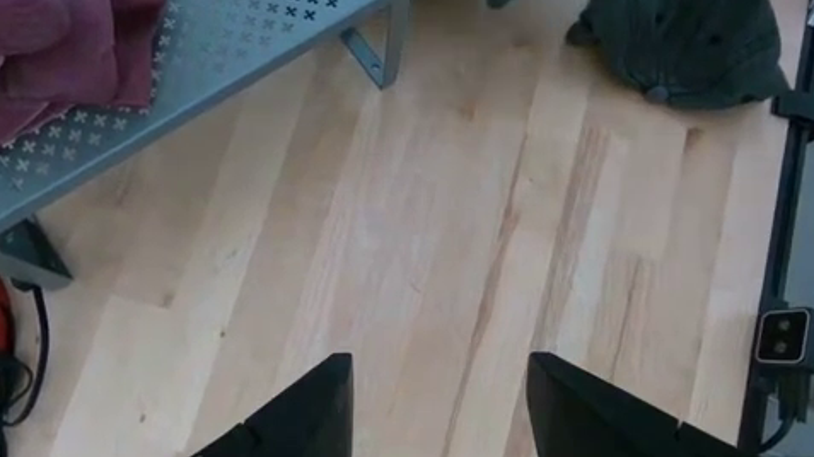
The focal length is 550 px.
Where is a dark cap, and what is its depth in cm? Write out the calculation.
Location: (685, 34)
Endpoints: (567, 35), (779, 35)
Size in the image = 779 - 567 = 212 px
Physical size ~ 17.3 cm
Distance from the camera = focal length * physical size / size in the image = 550 * 17.3 / 212 = 44.9 cm
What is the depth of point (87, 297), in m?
0.43
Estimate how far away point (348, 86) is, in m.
0.48
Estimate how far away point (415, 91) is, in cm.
48.3
